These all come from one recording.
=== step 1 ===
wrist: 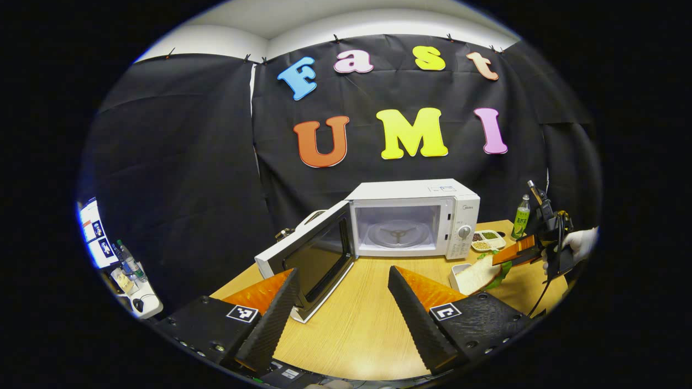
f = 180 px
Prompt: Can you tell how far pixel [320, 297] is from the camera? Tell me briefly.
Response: Around 37.6 centimetres.

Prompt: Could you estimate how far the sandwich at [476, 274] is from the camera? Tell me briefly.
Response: Its depth is about 30.3 centimetres.

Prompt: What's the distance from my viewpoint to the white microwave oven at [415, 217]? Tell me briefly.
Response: That's 65.6 centimetres.

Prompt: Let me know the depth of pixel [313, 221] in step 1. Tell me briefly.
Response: Looks like 39.5 centimetres.

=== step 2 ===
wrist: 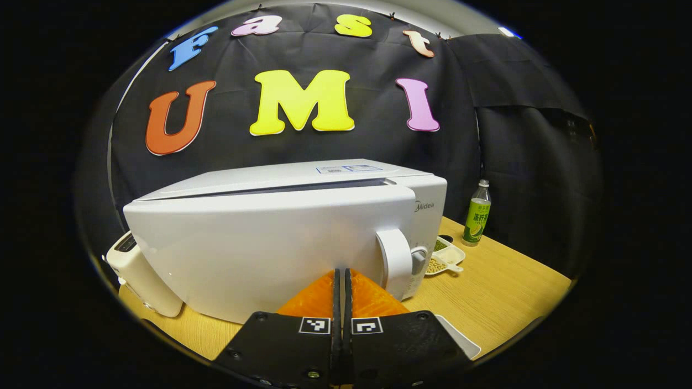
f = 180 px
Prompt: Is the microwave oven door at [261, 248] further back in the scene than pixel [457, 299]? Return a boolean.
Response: false

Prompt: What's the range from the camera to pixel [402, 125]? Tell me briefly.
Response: Approximately 61.7 centimetres.

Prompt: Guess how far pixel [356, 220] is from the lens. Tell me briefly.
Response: 12.7 centimetres from the camera.

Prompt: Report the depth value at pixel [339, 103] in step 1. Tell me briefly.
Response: It's about 82.7 centimetres away.

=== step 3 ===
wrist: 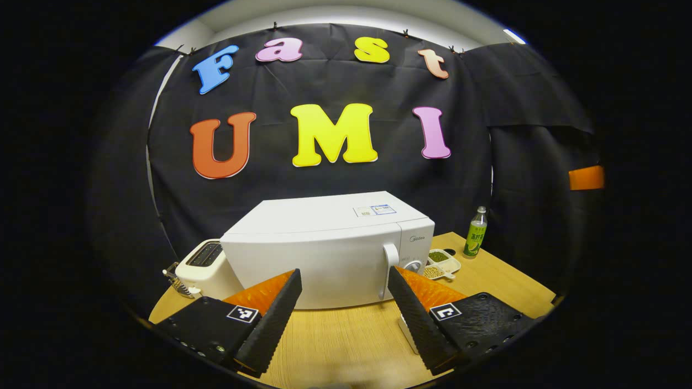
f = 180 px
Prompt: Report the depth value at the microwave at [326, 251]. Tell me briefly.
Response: 27.3 centimetres from the camera.

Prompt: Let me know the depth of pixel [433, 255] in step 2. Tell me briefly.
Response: Looks like 36.2 centimetres.

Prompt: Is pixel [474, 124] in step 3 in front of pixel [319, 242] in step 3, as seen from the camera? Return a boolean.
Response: false

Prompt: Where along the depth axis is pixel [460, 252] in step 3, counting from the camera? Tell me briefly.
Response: 51.2 centimetres from the camera.

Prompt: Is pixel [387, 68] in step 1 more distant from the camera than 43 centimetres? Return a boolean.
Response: true

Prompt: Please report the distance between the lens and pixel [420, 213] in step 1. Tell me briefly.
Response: 63.9 centimetres.

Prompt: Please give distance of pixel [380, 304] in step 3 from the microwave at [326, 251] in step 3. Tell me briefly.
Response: Roughly 24.0 centimetres.

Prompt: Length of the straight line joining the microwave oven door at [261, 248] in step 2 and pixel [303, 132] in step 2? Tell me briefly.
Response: Roughly 50.2 centimetres.

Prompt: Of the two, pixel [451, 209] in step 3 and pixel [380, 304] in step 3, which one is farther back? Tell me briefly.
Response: Pixel [451, 209] in step 3 lies farther out.

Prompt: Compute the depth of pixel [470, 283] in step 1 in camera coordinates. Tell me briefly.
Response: Roughly 29.6 centimetres.

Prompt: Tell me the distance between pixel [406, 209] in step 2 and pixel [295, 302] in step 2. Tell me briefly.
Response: Best guess: 11.3 centimetres.

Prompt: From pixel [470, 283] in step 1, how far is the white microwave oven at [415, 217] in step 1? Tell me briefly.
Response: I'd say 38.7 centimetres.

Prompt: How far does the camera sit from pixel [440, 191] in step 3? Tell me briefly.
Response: Estimated at 75.3 centimetres.

